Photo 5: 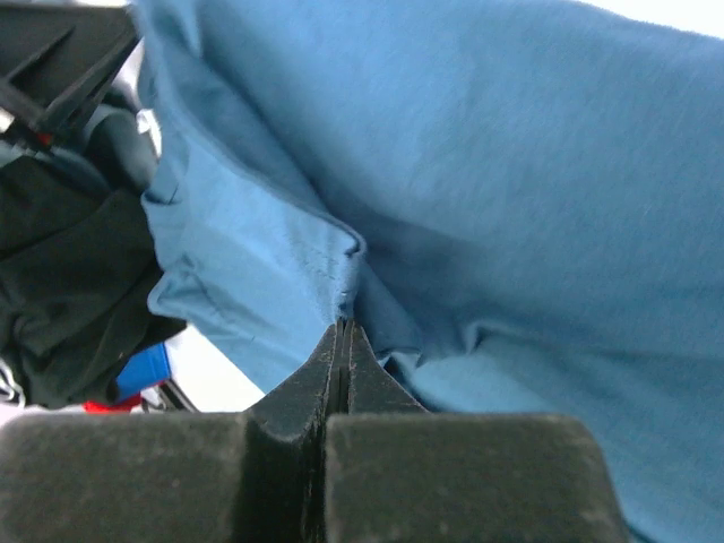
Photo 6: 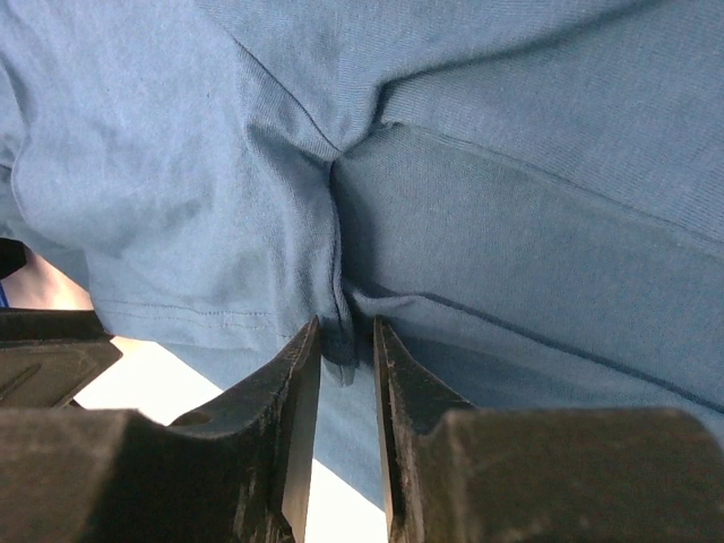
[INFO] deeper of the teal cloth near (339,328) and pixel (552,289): The teal cloth near (339,328).
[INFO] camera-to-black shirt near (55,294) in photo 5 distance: 338mm.
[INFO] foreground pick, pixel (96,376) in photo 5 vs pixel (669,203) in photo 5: Pixel (669,203) in photo 5.
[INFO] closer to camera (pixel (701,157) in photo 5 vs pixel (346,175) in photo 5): Pixel (701,157) in photo 5.
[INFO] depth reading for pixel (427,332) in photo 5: 178mm.
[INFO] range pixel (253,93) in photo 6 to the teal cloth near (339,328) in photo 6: 76mm.
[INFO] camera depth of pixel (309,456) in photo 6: 115mm.
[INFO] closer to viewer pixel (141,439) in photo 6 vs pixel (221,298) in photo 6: Pixel (141,439) in photo 6.
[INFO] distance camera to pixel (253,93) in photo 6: 121mm.
